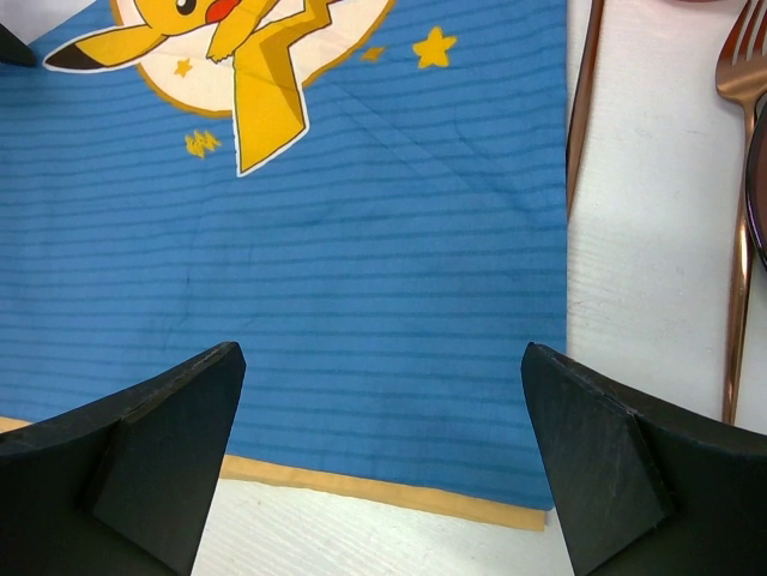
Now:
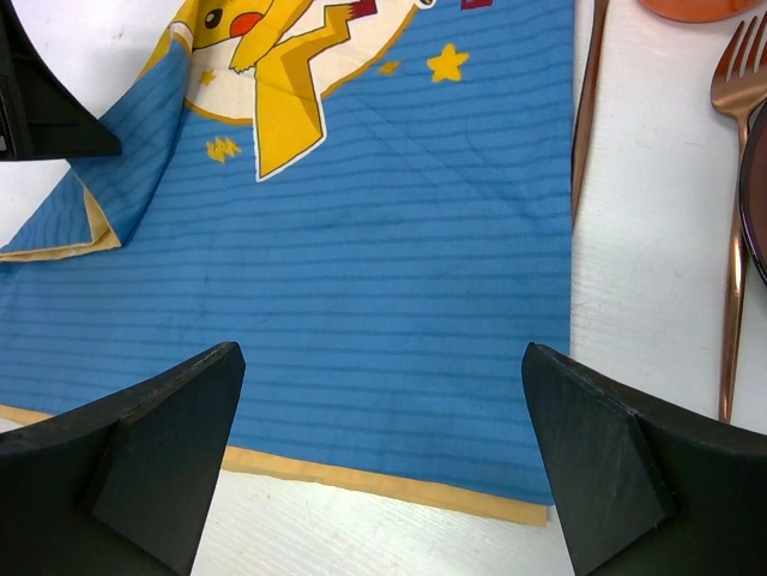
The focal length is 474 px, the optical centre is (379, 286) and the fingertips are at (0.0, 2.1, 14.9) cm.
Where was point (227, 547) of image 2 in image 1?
[217, 554]
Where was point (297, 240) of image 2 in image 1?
[281, 238]
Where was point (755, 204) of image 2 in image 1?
[762, 196]
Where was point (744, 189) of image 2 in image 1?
[751, 179]
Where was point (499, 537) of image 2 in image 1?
[495, 543]
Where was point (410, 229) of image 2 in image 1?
[398, 225]
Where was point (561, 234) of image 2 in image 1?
[556, 228]
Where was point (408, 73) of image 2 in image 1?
[393, 59]
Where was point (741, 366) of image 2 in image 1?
[745, 366]
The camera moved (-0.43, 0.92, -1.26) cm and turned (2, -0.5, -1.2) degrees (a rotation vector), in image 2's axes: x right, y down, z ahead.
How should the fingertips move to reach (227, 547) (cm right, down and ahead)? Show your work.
Same point in image 1: (217, 554)
Lens distortion: small
With the camera's turn undone = (217, 554) rotated by (-2, 0.5, 1.2) degrees = (212, 572)
Parallax in y = 572 − 547 = 25 px
Pixels from centre = 572 − 286 = 286 px
Depth = (focal length × move down − pixels from centre × move ahead) / parallax = (474 × 0.92 − 286 × (-1.26)) / 25 = (436.08 − (-360.36)) / 25 = 796.44 / 25 = 31.9 cm
Right of the camera ≈ -10.3 cm
Down from the camera ≈ 17.9 cm
From the fingertips = (right, down, depth) − fingertips = (-10.3, 17.9, 31.9) − (0.0, 2.1, 14.9) = (-10.3, 15.8, 17.0) cm
Between the fingers? no
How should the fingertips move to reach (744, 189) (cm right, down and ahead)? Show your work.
Same point in image 1: (751, 179)
Lens distortion: small
With the camera's turn undone = (751, 179) rotated by (-2, 0.5, 1.2) degrees = (757, 203)
Parallax in y = 203 − 189 = 14 px
Pixels from centre = 203 − 286 = -83 px
Depth = (focal length × move down − pixels from centre × move ahead) / parallax = (474 × 0.92 − (-83) × (-1.26)) / 14 = (436.08 − 104.58) / 14 = 331.5 / 14 = 23.7 cm
Right of the camera ≈ 18.6 cm
Down from the camera ≈ -4.9 cm
From the fingertips = (right, down, depth) − fingertips = (18.6, -4.9, 23.7) − (0.0, 2.1, 14.9) = (18.6, -7.0, 8.8) cm
Between the fingers? no
